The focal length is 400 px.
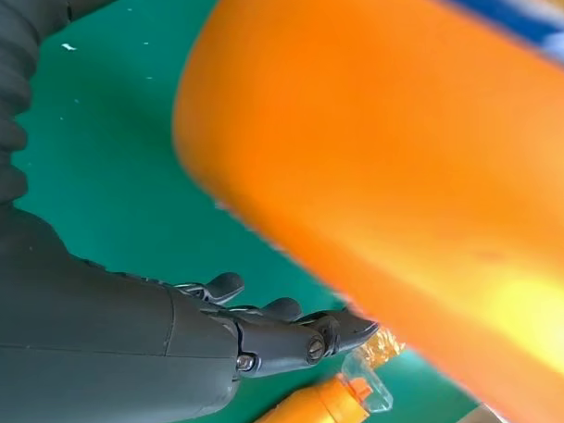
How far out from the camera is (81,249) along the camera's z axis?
24.7 cm

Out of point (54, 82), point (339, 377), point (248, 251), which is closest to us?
point (54, 82)

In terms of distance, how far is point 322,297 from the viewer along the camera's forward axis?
36.4 centimetres

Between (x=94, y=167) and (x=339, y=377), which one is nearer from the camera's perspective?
(x=94, y=167)

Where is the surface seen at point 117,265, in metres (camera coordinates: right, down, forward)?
(-0.107, 0.035, 0.262)

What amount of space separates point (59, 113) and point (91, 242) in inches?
3.15

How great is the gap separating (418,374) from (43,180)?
508 millimetres

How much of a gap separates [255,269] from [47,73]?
0.188 metres

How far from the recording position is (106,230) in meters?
0.247

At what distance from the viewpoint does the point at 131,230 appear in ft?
0.833

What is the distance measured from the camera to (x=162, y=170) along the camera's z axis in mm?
243

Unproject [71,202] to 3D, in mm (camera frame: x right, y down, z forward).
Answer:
(-120, -5, 230)

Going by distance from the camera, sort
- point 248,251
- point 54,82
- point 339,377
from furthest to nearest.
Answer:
1. point 339,377
2. point 248,251
3. point 54,82

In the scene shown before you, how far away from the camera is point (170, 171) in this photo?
0.245 m

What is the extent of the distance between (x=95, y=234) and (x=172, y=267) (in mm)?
56

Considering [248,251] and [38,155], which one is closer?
[38,155]

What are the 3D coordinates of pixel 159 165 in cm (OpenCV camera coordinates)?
(-7.3, -2.8, 24.0)

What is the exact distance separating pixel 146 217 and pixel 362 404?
0.958 ft

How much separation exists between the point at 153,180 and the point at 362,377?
0.299 m

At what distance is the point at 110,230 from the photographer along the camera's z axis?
24.8cm

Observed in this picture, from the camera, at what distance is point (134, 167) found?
0.770 ft

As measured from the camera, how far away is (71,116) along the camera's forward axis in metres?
0.209

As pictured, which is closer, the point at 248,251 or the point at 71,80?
the point at 71,80
